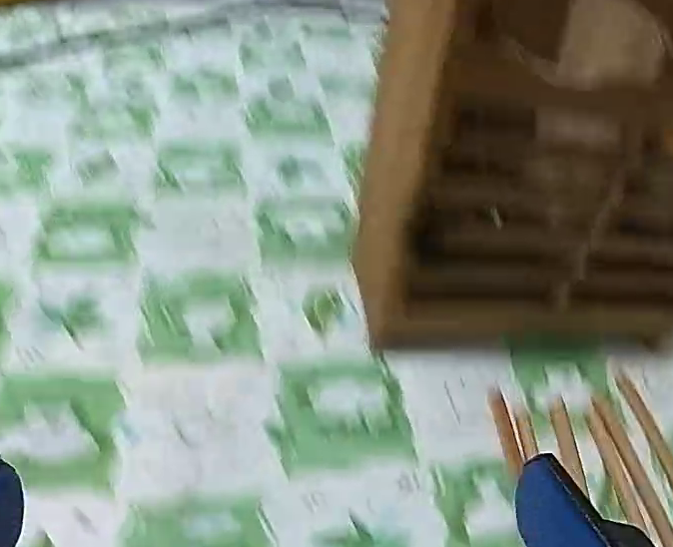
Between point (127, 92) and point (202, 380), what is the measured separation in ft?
0.696

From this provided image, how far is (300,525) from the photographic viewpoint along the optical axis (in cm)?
16.9

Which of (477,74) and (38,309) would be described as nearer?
(477,74)

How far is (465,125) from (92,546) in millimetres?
158

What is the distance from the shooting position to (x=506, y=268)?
0.206 meters

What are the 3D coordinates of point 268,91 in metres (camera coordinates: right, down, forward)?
(-0.040, -0.110, 0.357)

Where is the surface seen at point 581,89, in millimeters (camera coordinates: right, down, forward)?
(71, -52, 160)

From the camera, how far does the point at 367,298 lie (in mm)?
233

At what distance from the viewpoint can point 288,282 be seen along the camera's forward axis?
9.50 inches

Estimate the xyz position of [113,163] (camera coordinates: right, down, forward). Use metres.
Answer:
(-0.107, -0.054, 0.281)

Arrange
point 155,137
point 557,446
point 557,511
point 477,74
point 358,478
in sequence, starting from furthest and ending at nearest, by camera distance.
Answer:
point 155,137, point 557,446, point 358,478, point 477,74, point 557,511

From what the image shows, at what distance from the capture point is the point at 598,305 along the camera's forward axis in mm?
226

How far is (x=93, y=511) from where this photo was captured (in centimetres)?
15.8

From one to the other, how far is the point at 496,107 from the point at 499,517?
0.124m

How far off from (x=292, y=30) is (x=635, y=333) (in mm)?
327

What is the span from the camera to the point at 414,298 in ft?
0.687

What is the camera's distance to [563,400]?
0.720ft

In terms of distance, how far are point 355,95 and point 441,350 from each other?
20.2 centimetres

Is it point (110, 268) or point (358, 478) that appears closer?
point (358, 478)

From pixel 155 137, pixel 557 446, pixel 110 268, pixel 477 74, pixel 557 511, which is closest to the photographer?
pixel 557 511

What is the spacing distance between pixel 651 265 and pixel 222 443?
0.171 m

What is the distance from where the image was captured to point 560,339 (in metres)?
0.242

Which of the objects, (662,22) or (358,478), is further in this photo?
(662,22)
